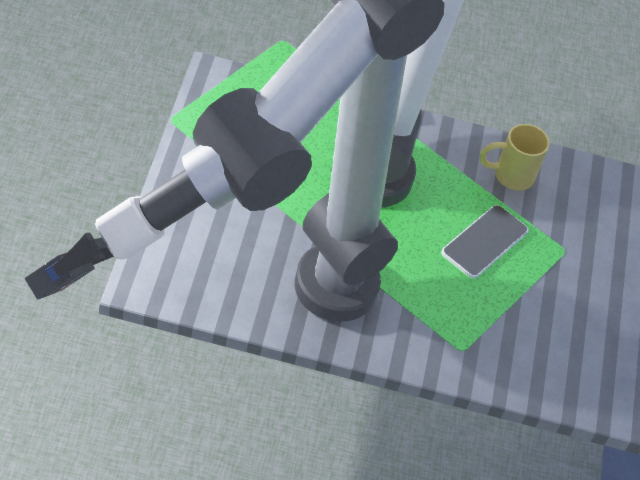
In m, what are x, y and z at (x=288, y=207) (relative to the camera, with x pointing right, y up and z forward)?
(-0.048, 0.050, 2.225)

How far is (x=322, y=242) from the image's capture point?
2022 mm

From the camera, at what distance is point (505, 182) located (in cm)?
231.4

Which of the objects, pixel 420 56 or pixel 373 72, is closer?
pixel 373 72

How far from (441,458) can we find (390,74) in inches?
47.99

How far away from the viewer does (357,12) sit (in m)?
1.612

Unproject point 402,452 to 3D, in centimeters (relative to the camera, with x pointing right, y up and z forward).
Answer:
(15.6, -40.1, 275.0)

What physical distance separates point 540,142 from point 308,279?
464 mm

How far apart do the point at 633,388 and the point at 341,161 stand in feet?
1.940

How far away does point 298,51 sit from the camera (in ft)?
5.331

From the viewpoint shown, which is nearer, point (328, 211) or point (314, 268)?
point (328, 211)

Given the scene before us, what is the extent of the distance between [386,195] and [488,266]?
189mm

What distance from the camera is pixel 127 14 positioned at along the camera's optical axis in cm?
333.7

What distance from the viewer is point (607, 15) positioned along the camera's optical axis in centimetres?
358.3

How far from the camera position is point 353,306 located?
208.9 cm

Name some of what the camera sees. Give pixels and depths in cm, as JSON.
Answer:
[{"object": "mug", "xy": [518, 156], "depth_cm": 226.0}]

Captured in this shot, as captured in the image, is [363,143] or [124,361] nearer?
[363,143]

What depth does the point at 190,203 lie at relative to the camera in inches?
64.19
